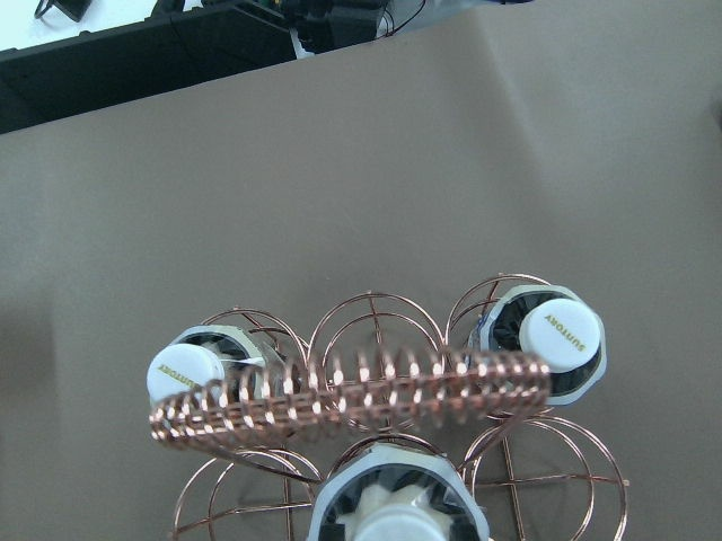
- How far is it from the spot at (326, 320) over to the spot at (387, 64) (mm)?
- 270mm.
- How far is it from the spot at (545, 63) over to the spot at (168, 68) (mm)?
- 396mm.
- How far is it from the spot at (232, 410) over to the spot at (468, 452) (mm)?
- 273mm.
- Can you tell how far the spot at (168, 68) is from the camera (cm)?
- 57.1cm.
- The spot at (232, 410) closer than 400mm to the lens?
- Yes.
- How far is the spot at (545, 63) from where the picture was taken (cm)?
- 51.7cm.
